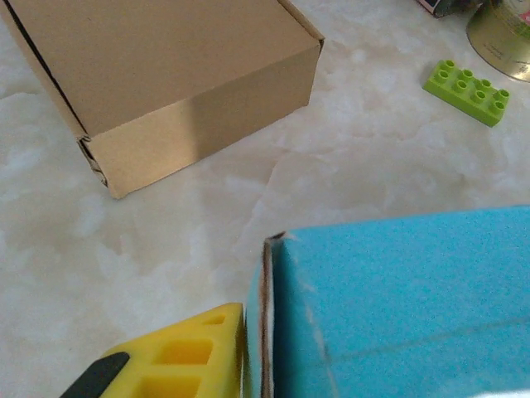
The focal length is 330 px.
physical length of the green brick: 6.1 cm
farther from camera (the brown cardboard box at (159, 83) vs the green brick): the green brick
